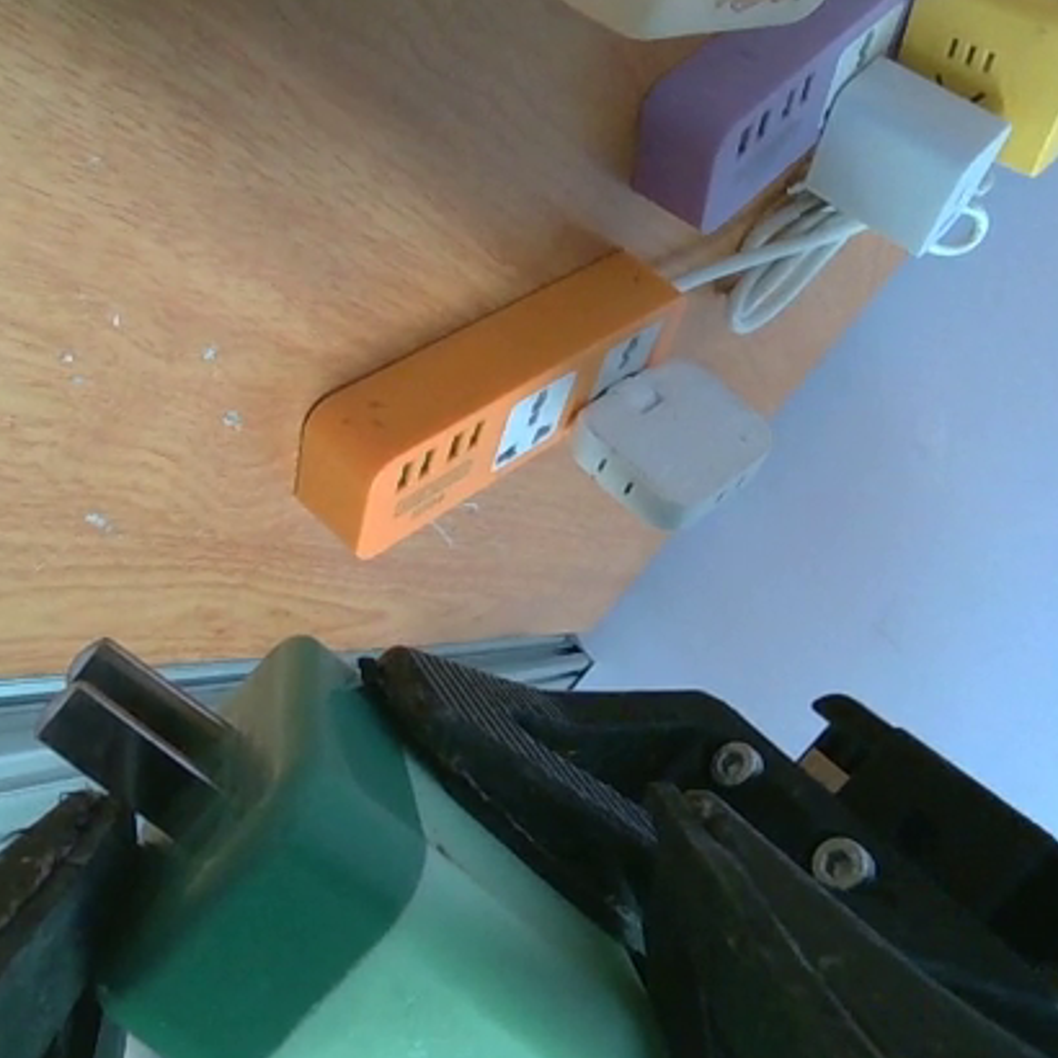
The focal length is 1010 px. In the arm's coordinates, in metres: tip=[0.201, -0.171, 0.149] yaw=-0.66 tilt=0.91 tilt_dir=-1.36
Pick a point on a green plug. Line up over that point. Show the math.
Green plug: at (300, 907)
Where the gripper would land: (255, 697)
Offset right in the image ≈ -0.011 m (measured parallel to the ground, though from here the point appears right of the landing spot)
Offset up in the image ≈ 0.018 m (measured parallel to the ground, though from here the point appears below the landing spot)
Image right, in the arm's axes = (cos(yaw), sin(yaw)) = (cos(-0.66), sin(-0.66)) = (0.790, -0.613)
Image up, in the arm's axes = (-sin(yaw), cos(yaw)) = (0.613, 0.790)
Move = offset right * image right + offset up * image up = -0.011 * (0.790, -0.613) + 0.018 * (0.613, 0.790) = (0.002, 0.021) m
Target = tip + move = (0.201, -0.171) + (0.002, 0.021) = (0.203, -0.150) m
Length of the move = sqrt(0.002^2 + 0.021^2) = 0.021 m
Lined up to begin with (within 0.02 m)? 0.021 >= 0.02, so no
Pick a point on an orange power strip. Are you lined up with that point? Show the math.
Orange power strip: at (499, 403)
Where the gripper would land: (255, 697)
Offset right in the image ≈ 0.143 m
Offset up in the image ≈ -0.152 m (measured parallel to the ground, though from here the point appears above the landing spot)
Image right, in the arm's axes = (cos(yaw), sin(yaw)) = (cos(-0.66), sin(-0.66)) = (0.790, -0.613)
Image up, in the arm's axes = (-sin(yaw), cos(yaw)) = (0.613, 0.790)
Move = offset right * image right + offset up * image up = 0.143 * (0.790, -0.613) + (-0.152) * (0.613, 0.790) = (0.020, -0.208) m
Target = tip + move = (0.201, -0.171) + (0.020, -0.208) = (0.221, -0.379) m
Length of the move = sqrt(0.020^2 + (-0.208)^2) = 0.209 m
Lined up (within 0.02 m)? 0.209 >= 0.02, so no
